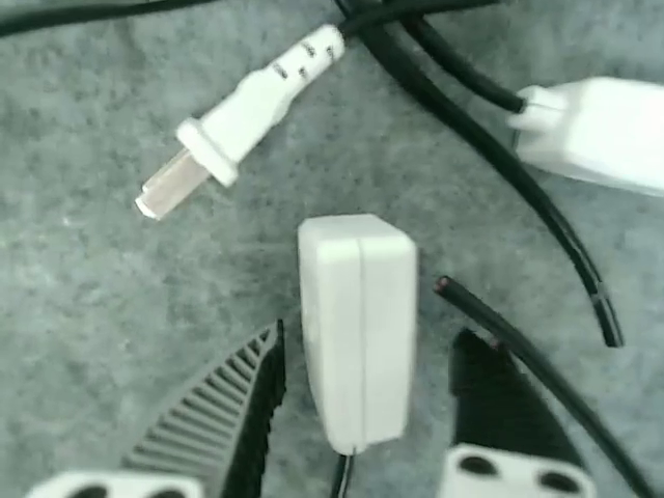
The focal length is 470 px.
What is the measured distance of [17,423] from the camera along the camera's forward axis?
0.109m

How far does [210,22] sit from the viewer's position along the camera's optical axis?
9.8 centimetres

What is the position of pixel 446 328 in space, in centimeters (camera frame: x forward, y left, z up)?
(12.5, -3.3, -2.2)

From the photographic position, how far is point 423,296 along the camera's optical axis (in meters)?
0.122

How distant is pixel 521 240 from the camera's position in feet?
0.402

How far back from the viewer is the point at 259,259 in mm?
111

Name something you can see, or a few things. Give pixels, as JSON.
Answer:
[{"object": "white socket", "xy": [358, 302]}]

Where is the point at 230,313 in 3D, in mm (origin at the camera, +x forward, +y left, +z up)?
(113, 22, -17)

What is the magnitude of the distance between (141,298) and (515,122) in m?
0.094

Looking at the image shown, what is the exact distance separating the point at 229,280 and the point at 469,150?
6.5 centimetres

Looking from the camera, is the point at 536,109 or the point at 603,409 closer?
the point at 536,109

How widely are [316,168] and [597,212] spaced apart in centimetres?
7.5

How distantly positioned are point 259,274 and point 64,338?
0.046 metres

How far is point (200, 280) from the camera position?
4.33 inches

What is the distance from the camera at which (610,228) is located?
0.411 feet

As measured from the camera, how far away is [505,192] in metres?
0.118
